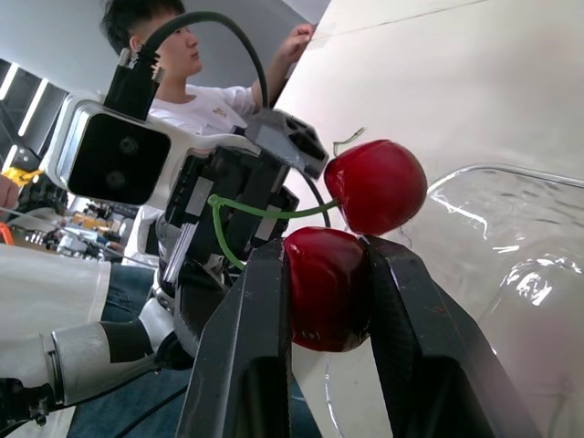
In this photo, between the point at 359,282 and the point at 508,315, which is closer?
the point at 359,282

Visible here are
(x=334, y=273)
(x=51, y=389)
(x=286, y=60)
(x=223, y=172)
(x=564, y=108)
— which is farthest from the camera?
(x=286, y=60)

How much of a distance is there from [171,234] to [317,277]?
0.14 meters

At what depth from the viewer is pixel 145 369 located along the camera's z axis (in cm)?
31.8

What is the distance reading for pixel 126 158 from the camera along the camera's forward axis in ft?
0.55

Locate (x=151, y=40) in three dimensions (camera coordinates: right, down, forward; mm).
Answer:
(-67, -84, 169)

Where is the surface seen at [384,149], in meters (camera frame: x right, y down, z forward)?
(0.026, -0.020, 0.101)

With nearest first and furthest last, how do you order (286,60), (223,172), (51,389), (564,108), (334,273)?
(334,273) → (223,172) → (564,108) → (51,389) → (286,60)

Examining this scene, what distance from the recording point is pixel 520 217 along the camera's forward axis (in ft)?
0.69

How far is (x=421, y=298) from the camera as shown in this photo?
65mm

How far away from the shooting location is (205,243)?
0.19 metres

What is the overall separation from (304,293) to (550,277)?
168 millimetres

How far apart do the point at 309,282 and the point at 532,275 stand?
0.17 metres

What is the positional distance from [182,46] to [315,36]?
0.38 m

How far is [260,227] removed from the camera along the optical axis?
18.5 centimetres

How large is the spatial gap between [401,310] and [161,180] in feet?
0.50

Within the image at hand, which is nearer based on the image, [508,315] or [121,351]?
[508,315]

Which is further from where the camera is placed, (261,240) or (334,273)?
(261,240)

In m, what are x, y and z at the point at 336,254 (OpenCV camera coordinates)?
(0.010, 0.008, 0.084)

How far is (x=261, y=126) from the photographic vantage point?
6.37 inches

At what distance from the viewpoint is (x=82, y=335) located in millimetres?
303

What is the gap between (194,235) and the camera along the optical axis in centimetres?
18.3

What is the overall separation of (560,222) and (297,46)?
81.0 centimetres
